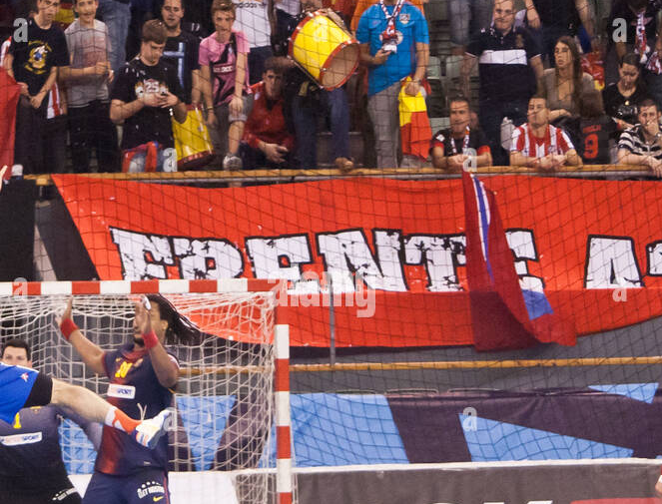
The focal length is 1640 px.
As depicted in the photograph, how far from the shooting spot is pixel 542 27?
1867cm

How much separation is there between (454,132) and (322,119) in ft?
4.62

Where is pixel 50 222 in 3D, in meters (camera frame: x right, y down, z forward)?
(-2.74, -0.29, 16.02)

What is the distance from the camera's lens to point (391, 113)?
1773cm

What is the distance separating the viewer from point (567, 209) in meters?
16.9

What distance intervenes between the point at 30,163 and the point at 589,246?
5.78 metres

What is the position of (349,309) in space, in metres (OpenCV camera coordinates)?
(0.18, 0.56, 15.95)

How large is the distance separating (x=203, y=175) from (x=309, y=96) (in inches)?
62.3

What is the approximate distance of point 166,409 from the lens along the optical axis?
33.0 ft

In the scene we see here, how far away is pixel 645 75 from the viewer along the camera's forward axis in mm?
18777

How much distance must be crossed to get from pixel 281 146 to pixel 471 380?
3267 millimetres

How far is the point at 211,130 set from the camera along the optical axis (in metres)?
17.4

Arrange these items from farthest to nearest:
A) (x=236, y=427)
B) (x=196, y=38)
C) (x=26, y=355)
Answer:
(x=196, y=38)
(x=236, y=427)
(x=26, y=355)

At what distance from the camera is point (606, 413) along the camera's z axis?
15.3m

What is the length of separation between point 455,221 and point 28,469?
6121 millimetres

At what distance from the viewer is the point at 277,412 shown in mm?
13384

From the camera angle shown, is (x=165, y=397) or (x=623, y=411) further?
(x=623, y=411)

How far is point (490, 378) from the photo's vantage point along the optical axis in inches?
629

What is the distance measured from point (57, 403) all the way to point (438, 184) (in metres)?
8.07

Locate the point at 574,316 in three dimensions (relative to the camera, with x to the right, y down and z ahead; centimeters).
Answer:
(240, 64, 1616)

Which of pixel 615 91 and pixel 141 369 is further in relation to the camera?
pixel 615 91

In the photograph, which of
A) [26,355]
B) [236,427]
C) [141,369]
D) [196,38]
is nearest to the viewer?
[141,369]

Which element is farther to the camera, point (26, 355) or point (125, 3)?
point (125, 3)
